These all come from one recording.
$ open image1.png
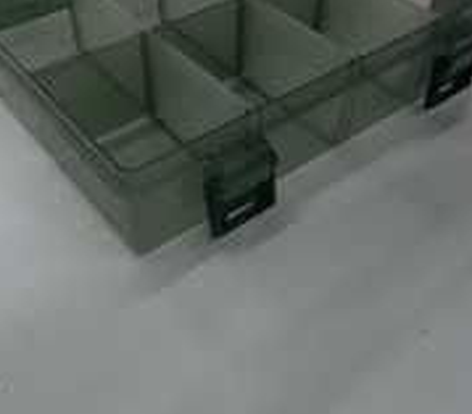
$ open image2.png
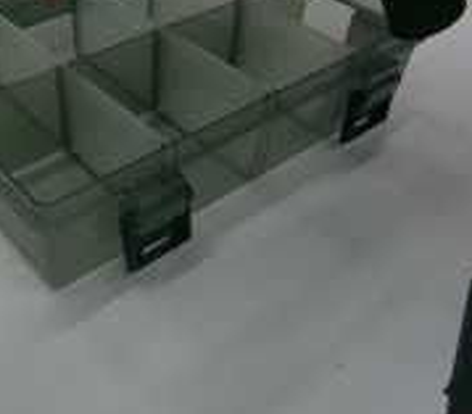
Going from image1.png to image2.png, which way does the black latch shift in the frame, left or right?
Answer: left
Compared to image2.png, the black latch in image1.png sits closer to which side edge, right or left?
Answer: right
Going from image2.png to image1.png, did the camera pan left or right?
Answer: left
